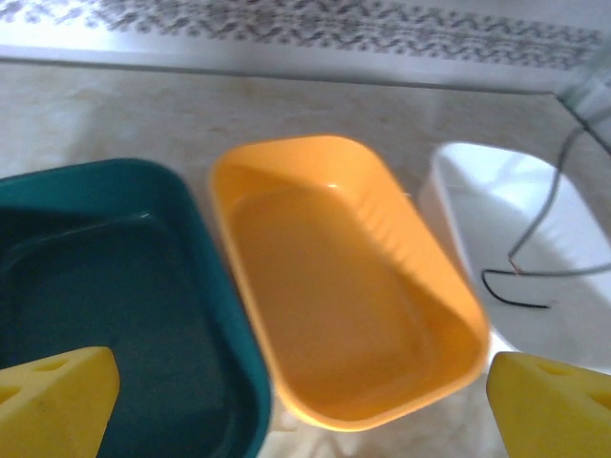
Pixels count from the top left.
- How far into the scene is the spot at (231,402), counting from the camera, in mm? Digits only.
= 263
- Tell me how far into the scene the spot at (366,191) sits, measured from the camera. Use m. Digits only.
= 0.372
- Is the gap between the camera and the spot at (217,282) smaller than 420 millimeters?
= Yes.
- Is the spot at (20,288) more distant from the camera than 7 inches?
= Yes.
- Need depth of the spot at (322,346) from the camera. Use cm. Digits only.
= 30.2
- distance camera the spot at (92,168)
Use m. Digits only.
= 0.284
